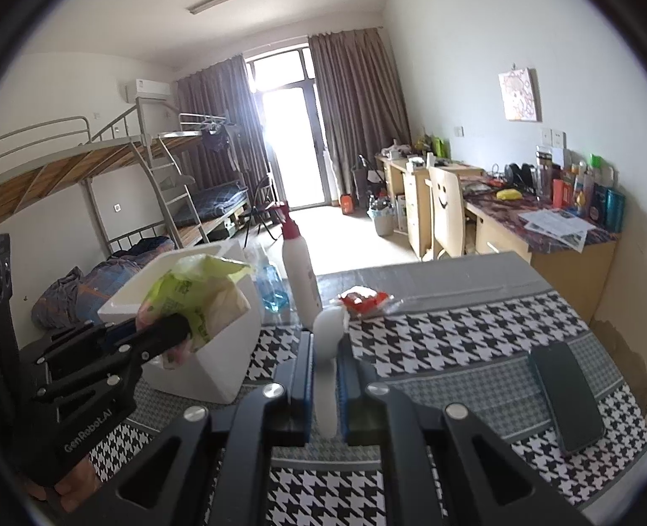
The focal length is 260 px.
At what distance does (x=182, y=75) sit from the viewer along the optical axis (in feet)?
9.437

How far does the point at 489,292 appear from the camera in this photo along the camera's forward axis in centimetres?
39.3

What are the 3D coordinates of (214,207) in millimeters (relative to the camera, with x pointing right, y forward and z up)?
(-1353, 2966, 699)

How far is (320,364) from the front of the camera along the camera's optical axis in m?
0.110

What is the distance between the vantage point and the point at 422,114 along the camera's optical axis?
2532mm

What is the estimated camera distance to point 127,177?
7.578ft

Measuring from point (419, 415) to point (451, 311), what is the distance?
14.19 inches

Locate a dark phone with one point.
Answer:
(569,402)

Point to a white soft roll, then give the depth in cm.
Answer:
[328,366], 11.1 cm

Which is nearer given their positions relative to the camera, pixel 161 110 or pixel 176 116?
pixel 161 110

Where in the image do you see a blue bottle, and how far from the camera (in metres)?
(271, 287), 0.454 metres

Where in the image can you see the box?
[222, 358]

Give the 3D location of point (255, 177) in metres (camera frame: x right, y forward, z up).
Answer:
(-1.018, 3.634, 1.297)

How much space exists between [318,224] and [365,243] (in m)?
0.917

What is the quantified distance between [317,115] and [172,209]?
8.301 ft

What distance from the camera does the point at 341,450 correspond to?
0.218 meters

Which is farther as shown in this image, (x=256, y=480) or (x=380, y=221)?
(x=380, y=221)

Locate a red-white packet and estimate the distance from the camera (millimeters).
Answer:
[364,301], 407 millimeters

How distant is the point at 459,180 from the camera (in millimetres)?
866

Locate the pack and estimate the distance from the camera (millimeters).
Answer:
(193, 294), 141 millimeters

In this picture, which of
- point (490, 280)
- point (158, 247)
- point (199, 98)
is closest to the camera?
point (490, 280)

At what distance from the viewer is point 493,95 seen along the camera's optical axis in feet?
3.625

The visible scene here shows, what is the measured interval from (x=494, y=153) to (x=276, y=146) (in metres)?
3.141
